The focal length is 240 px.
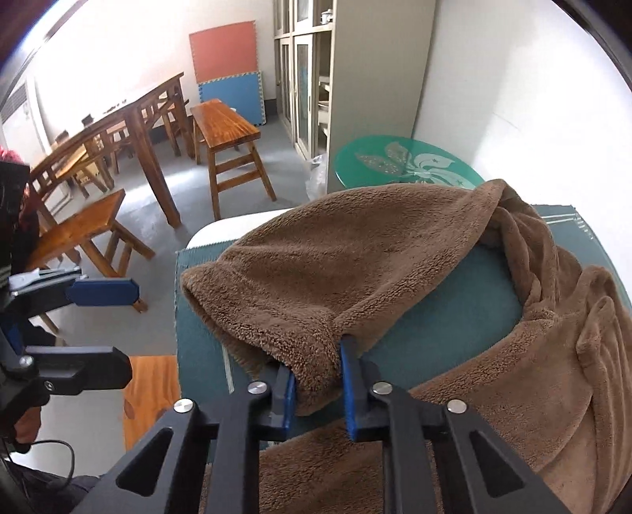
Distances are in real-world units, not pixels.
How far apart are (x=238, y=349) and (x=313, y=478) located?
70mm

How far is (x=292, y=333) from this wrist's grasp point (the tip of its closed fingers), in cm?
3.9

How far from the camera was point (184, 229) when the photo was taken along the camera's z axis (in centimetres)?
113.1

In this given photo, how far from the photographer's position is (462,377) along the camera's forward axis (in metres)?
0.107

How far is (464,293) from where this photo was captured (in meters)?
0.154

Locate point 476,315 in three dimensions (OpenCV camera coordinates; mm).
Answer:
(111, 28, 144)

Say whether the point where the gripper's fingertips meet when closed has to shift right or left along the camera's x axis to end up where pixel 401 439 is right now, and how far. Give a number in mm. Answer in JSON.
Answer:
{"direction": "right", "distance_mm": 20}

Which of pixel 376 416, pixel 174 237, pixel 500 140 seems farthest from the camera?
pixel 174 237

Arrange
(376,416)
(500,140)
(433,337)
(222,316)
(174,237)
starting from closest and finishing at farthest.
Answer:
(376,416) → (222,316) → (433,337) → (500,140) → (174,237)

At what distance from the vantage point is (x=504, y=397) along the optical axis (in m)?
0.099

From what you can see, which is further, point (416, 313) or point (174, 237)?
point (174, 237)

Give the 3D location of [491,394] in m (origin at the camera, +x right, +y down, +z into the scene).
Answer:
(0.099, 0.068, 0.101)

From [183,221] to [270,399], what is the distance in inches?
53.23

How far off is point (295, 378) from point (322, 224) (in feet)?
0.272

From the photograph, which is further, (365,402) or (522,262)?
(522,262)

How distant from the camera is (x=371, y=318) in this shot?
0.109 m

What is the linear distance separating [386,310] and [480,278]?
11.0 centimetres

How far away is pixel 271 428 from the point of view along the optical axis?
0.061 metres

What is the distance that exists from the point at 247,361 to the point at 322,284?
0.053 metres

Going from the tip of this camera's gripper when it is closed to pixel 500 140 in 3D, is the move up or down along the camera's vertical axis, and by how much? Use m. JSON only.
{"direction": "up", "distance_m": 0.421}

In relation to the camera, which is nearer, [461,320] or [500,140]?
[461,320]

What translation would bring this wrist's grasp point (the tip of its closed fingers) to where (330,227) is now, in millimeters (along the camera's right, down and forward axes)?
(5, -63, 5)

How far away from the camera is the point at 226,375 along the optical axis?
115 millimetres

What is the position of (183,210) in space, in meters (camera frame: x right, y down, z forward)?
(-0.773, -0.372, 1.213)

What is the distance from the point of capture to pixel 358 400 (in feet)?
0.225

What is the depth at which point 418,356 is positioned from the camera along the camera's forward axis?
0.422 ft

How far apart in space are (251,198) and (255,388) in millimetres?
1268
